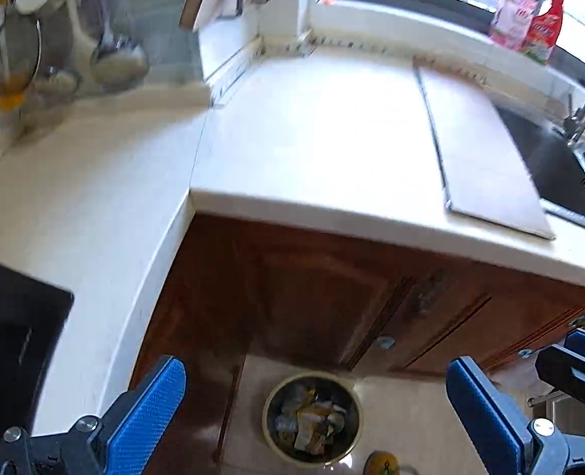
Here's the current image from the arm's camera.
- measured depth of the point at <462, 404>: 8.2 centimetres.
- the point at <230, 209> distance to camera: 34.4 centimetres.
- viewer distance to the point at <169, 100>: 44.0 centimetres.
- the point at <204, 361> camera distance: 52.0 centimetres.
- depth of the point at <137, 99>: 44.1 centimetres.
